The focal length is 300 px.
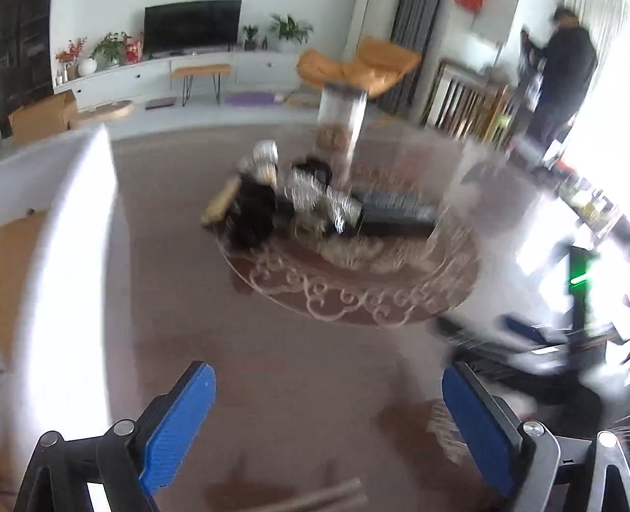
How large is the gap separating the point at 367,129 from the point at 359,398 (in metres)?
0.579

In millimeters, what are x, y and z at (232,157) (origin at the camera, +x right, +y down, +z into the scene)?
(-136, -164, 470)

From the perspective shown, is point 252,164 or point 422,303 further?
point 252,164

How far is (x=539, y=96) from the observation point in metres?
1.832

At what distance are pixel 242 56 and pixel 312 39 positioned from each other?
68.7cm

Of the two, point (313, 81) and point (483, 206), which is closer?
point (483, 206)

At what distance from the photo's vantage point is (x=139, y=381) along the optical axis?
199 millimetres

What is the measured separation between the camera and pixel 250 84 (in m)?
2.400

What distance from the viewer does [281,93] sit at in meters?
2.368

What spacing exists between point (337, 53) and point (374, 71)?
35.51 inches

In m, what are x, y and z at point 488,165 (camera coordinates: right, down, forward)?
(0.424, -0.234, 0.637)

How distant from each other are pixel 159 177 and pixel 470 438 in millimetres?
476

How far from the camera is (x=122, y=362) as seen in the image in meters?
0.207

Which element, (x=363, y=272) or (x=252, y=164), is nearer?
(x=363, y=272)

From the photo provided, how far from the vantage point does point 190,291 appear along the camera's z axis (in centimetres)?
27.0

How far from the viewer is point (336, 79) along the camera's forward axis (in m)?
1.850

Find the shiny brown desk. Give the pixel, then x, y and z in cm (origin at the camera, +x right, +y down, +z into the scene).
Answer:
[285, 383], at (-2.4, 10.0, 22.1)

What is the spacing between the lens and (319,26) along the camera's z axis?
2300 millimetres
